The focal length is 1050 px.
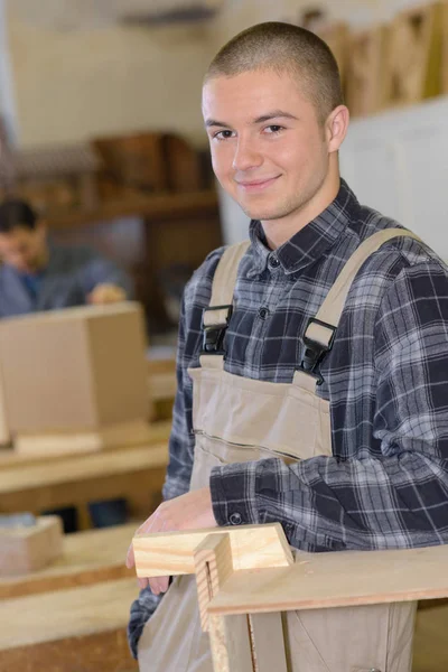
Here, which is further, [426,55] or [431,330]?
[426,55]

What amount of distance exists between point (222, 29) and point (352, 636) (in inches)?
239

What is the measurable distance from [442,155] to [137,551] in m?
2.90

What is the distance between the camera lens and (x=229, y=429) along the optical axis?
62.1 inches

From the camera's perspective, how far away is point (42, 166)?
6.85 m

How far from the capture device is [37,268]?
4629 mm

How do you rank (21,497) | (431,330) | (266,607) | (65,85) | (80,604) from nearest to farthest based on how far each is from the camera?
(266,607)
(431,330)
(80,604)
(21,497)
(65,85)

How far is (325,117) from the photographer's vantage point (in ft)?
5.15

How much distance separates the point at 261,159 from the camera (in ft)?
5.03

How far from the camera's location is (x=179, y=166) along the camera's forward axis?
7066 mm

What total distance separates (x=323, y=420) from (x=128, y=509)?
1787 mm

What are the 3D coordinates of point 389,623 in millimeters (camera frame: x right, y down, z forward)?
(209, 363, 1328)

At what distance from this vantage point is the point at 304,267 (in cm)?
159

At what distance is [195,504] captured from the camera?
1.42 metres

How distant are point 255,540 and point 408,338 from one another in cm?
34

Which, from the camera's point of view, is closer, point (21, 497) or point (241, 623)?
point (241, 623)

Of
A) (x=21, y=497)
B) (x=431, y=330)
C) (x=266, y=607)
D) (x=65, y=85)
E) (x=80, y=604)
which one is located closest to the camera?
(x=266, y=607)

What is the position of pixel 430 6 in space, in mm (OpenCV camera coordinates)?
(797, -1272, 4047)

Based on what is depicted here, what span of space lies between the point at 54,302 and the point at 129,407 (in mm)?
1292

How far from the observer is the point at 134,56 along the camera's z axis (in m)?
7.01

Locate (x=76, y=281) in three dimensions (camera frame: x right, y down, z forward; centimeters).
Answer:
(-64, -24, 459)

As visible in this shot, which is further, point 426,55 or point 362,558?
point 426,55

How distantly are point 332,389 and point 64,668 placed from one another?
0.76 meters
